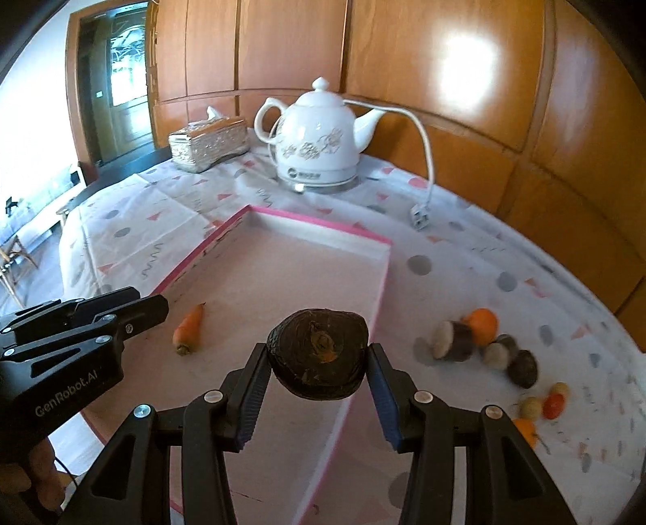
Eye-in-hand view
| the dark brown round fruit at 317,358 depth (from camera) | 10.1 cm |
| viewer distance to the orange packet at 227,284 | No orange packet in view |
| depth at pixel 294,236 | 30.1 cm |
